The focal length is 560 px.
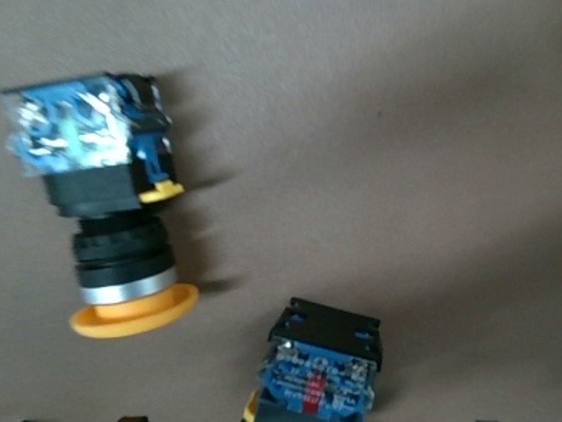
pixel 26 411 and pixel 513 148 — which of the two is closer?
pixel 513 148

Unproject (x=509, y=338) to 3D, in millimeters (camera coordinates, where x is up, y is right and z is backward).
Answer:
(-43, 78, -179)

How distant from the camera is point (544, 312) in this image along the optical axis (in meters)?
0.17

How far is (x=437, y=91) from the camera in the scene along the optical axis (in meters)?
0.17

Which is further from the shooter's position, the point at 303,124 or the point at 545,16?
the point at 303,124

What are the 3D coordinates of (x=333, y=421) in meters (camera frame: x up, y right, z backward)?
(-0.065, 0.016, -0.168)

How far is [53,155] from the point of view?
6.48 inches

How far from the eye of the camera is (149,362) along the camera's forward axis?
0.21m

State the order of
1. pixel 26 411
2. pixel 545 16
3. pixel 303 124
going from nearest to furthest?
pixel 545 16 < pixel 303 124 < pixel 26 411

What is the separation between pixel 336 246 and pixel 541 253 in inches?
2.63

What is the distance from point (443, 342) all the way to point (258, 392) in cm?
6.5

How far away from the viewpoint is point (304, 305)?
189 millimetres

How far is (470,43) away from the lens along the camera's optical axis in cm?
15.9

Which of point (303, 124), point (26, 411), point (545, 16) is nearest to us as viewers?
point (545, 16)

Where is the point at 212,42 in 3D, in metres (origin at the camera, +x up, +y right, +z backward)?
(0.052, -0.020, -0.178)

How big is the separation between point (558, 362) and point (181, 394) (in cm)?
13.8

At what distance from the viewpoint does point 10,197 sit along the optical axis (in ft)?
0.68

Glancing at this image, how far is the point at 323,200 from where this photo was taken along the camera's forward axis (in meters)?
0.18

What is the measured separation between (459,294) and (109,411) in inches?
5.60

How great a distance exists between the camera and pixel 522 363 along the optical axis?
180 millimetres

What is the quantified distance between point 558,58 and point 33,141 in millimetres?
152

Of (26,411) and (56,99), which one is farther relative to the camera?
(26,411)

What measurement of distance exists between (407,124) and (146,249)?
0.288ft
